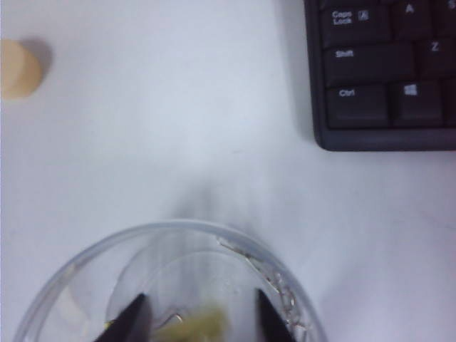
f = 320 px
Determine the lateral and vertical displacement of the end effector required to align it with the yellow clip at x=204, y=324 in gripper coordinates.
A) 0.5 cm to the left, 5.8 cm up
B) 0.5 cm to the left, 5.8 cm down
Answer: B) 0.5 cm to the left, 5.8 cm down
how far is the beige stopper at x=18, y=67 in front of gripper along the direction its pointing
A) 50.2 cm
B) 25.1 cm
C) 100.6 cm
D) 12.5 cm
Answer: D) 12.5 cm
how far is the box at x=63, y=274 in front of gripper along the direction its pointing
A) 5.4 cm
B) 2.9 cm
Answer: A) 5.4 cm
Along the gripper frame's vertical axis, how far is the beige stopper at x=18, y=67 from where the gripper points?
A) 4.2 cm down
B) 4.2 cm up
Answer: B) 4.2 cm up
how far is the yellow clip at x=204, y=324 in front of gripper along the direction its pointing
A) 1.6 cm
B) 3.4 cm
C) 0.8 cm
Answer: B) 3.4 cm
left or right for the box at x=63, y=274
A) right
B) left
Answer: B) left
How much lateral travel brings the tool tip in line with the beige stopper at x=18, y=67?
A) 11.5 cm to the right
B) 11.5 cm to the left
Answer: B) 11.5 cm to the left
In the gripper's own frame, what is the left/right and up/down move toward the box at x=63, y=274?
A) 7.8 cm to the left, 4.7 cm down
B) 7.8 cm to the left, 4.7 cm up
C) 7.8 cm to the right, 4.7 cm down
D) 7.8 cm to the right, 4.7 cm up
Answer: A) 7.8 cm to the left, 4.7 cm down
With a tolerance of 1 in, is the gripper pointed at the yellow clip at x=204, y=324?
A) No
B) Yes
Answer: A) No
